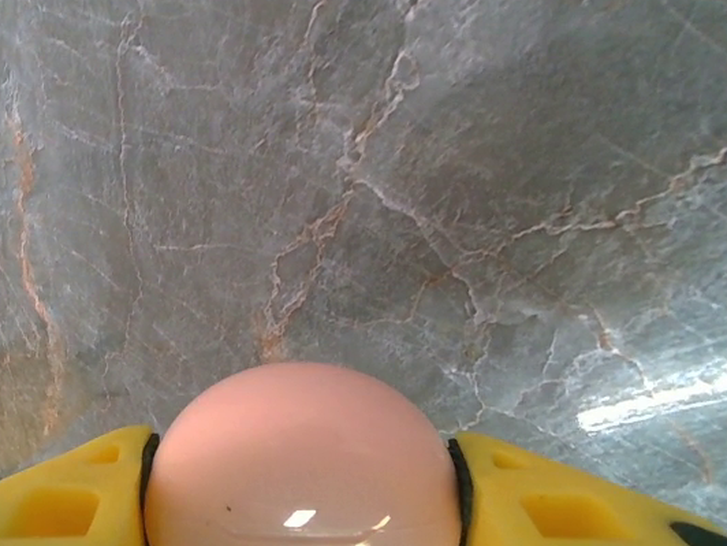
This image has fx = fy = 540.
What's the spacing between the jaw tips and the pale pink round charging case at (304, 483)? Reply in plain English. It measures 19 mm.
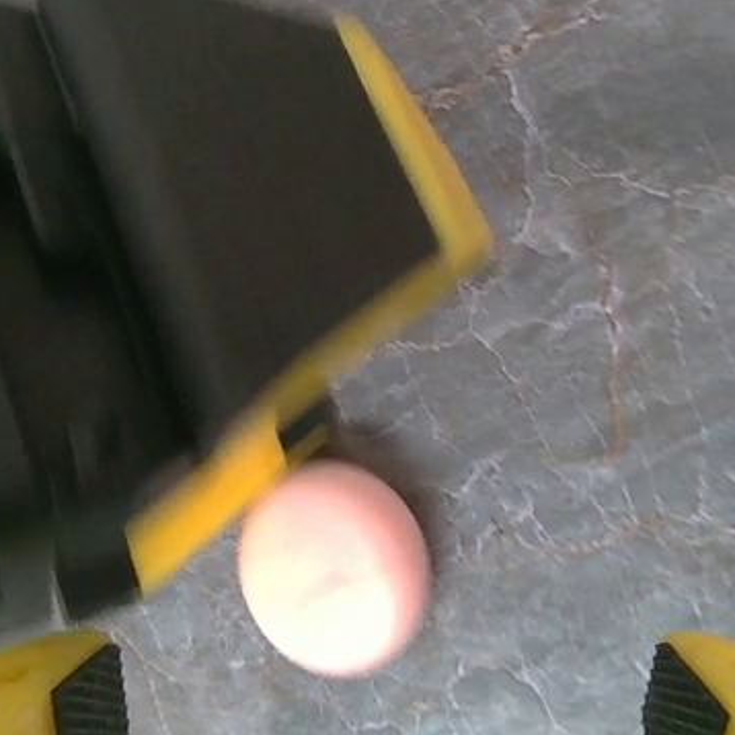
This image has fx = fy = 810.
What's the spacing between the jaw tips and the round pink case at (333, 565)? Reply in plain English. It measures 90 mm.
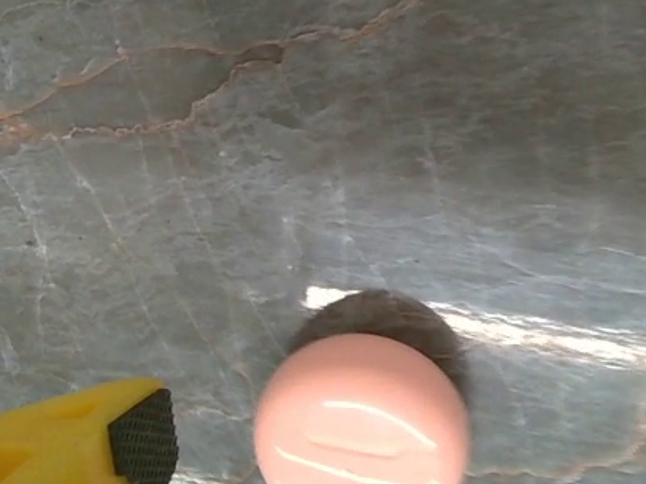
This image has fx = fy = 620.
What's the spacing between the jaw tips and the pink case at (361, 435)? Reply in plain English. It measures 47 mm.
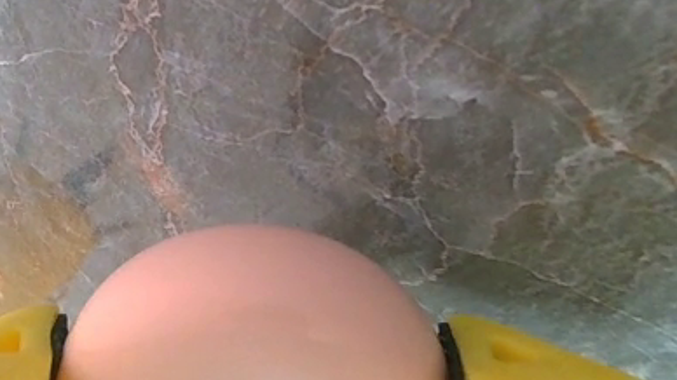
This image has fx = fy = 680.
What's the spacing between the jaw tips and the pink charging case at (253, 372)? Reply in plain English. It measures 20 mm.
